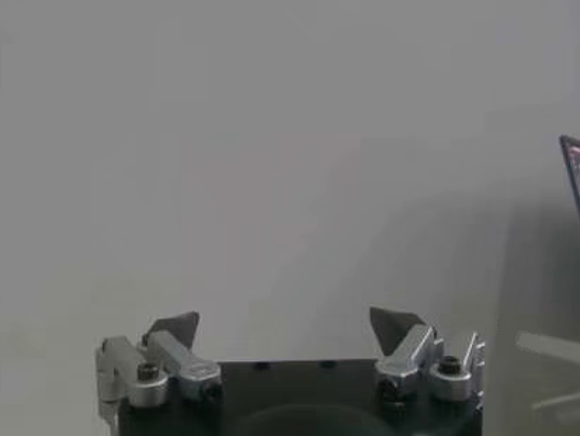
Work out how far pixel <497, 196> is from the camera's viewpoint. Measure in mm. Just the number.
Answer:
630
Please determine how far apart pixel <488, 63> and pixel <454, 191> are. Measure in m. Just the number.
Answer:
0.185
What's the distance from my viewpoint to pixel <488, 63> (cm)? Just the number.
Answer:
63.7
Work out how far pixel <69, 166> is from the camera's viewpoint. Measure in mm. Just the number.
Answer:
476
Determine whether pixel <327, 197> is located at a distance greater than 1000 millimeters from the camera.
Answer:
No
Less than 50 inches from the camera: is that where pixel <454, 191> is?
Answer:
Yes
